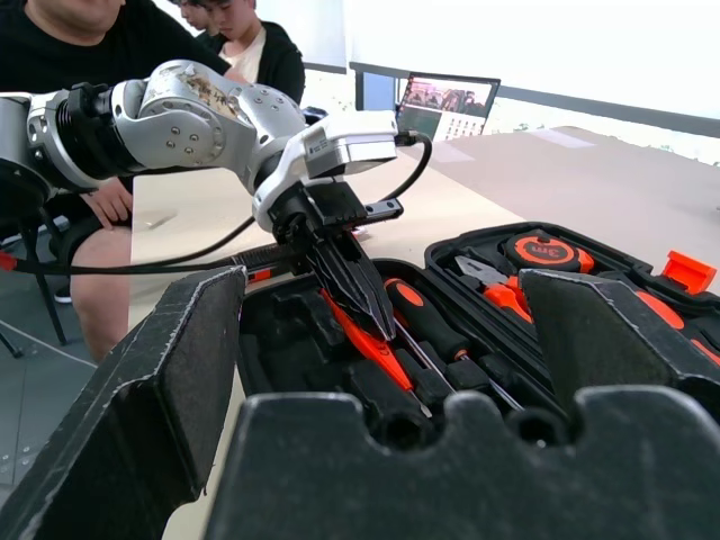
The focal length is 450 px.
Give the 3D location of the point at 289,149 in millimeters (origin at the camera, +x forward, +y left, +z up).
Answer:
(259, 37, 70)

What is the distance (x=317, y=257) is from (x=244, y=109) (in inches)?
4.37

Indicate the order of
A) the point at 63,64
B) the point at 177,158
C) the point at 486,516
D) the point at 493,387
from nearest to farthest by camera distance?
the point at 486,516 → the point at 493,387 → the point at 177,158 → the point at 63,64

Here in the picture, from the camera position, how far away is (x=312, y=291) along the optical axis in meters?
0.304

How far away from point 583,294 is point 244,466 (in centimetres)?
6.4

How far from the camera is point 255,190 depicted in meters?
0.309

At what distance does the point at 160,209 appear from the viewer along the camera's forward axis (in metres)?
0.521

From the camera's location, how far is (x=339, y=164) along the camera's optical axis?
229mm

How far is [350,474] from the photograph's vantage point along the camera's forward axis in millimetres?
43

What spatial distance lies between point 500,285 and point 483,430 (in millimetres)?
280

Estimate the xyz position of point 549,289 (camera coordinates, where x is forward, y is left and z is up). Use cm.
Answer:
(9.1, -4.0, -0.4)

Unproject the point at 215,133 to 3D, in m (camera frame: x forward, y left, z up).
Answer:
(0.289, 0.089, 0.089)

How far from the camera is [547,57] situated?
2.999ft

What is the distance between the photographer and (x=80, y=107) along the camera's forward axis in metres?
0.279

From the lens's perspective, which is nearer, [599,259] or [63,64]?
[599,259]

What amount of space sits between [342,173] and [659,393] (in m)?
0.216

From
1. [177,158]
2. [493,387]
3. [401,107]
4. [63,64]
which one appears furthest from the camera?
[401,107]

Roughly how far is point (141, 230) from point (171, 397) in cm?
46.1

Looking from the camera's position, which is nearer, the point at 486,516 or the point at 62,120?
the point at 486,516

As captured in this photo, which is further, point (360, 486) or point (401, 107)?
point (401, 107)

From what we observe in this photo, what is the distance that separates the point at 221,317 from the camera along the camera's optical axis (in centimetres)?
8.4

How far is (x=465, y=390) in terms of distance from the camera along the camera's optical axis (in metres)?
0.233
